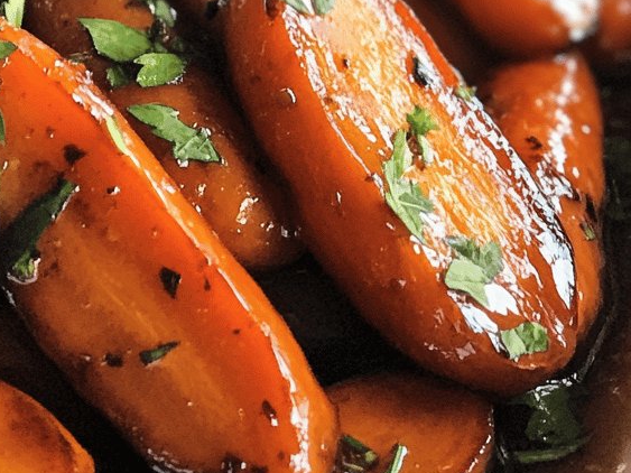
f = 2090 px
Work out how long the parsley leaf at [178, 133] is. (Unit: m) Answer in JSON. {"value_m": 0.012}
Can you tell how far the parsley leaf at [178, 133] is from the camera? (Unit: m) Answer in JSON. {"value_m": 0.234}
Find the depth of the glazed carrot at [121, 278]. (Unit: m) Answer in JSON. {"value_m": 0.220}
